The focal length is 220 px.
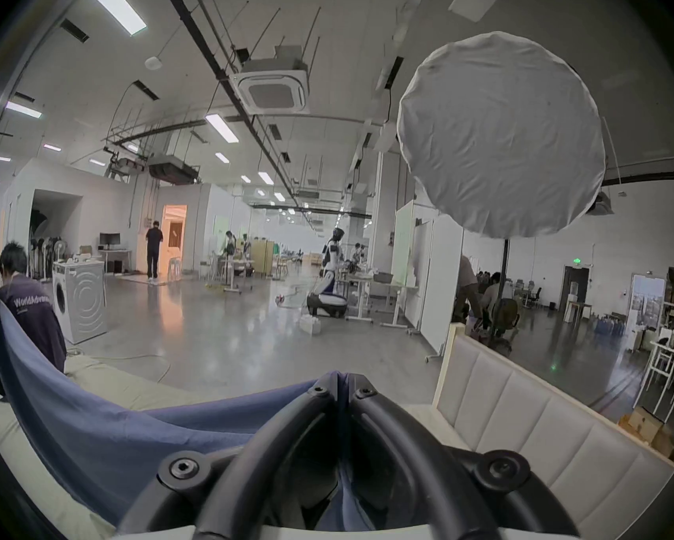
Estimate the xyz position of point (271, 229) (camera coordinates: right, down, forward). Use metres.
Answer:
(-2.057, -1.266, 6.803)

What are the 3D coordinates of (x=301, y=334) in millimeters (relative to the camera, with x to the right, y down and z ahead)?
(-490, 868, 2925)

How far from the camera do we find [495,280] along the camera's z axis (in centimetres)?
309.0

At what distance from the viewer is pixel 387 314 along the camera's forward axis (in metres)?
4.396

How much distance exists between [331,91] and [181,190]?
17.529ft

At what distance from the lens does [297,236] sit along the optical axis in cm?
694.3

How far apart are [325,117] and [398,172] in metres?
2.556

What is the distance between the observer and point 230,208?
6806 millimetres

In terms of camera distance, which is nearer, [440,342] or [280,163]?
[440,342]

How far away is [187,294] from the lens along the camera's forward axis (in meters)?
4.192

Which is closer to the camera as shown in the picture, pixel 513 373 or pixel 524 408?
pixel 524 408

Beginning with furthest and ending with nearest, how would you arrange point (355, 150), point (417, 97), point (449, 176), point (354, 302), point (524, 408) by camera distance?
1. point (355, 150)
2. point (354, 302)
3. point (449, 176)
4. point (417, 97)
5. point (524, 408)

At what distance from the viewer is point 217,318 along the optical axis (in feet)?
10.337

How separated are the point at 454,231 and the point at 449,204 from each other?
175.9cm

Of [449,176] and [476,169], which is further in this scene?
[449,176]

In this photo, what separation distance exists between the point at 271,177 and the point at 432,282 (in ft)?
20.243

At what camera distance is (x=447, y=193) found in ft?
2.748

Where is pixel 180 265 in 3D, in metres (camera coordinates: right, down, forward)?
(-4.824, -0.184, 5.865)

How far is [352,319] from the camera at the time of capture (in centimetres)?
379.7

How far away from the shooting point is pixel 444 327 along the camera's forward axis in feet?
7.893

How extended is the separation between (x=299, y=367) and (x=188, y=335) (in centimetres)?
155.9

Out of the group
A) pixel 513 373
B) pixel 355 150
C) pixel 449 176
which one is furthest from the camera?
pixel 355 150

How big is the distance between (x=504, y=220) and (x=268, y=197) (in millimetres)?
7235
